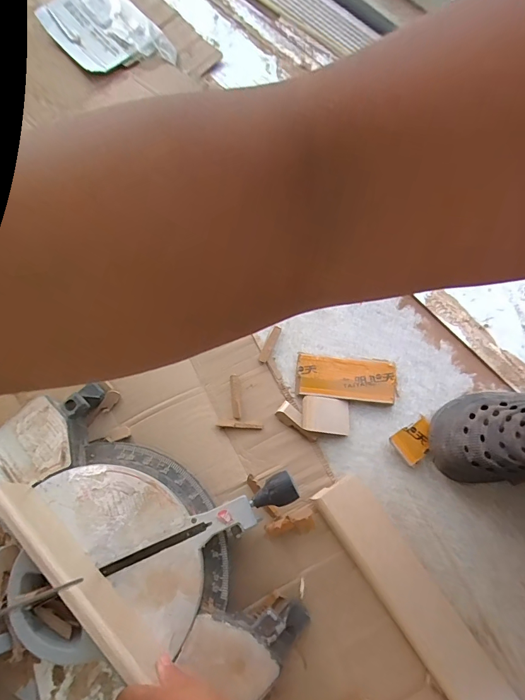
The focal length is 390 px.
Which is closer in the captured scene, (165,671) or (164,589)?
(165,671)

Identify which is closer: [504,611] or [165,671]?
[165,671]

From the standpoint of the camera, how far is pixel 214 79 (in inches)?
31.17

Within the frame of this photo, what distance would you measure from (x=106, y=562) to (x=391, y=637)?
358 mm

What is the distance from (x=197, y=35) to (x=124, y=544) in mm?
906

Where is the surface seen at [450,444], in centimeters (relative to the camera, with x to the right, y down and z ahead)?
(24.7, 13.1, 50.2)

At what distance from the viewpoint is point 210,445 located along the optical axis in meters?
0.542

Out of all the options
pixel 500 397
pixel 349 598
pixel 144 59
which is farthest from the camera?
pixel 144 59

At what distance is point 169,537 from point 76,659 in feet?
0.468

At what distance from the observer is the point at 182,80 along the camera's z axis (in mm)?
768

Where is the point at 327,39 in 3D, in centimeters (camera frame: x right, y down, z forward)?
(12.4, -58.7, 81.6)

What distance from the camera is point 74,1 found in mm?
804

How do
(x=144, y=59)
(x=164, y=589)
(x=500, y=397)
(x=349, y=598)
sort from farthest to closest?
(x=144, y=59) > (x=500, y=397) > (x=349, y=598) > (x=164, y=589)

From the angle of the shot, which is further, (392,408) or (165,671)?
(392,408)

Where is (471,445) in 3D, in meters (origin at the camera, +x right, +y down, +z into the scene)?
(0.270, 0.130, 0.495)

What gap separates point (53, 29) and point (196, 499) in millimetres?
892

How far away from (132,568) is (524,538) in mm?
509

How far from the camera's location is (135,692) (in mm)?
313

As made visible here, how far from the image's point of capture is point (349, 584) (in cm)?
47.3

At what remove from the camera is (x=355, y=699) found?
421 millimetres

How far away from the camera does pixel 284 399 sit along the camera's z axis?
57.9 centimetres

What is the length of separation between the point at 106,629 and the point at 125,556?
0.085m

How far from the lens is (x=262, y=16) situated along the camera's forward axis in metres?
0.845
